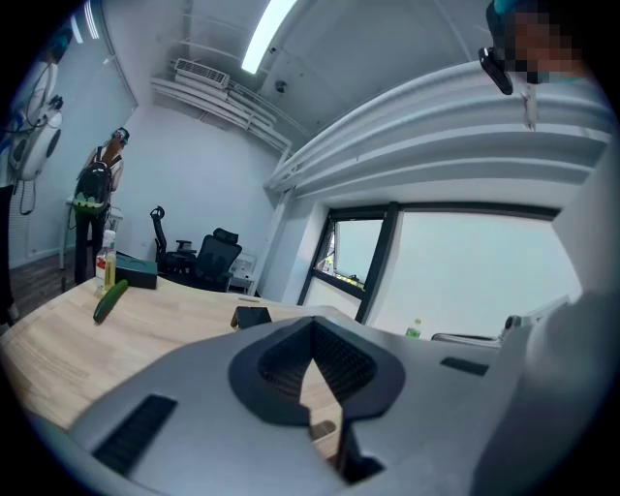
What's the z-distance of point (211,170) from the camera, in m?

1.918 metres.

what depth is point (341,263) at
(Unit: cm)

191.5 centimetres.

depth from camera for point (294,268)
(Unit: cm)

175.2 centimetres.

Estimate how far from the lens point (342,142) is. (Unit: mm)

1165 millimetres.

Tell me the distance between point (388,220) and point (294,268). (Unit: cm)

116.7 centimetres.

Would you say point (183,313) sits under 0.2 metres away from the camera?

No.

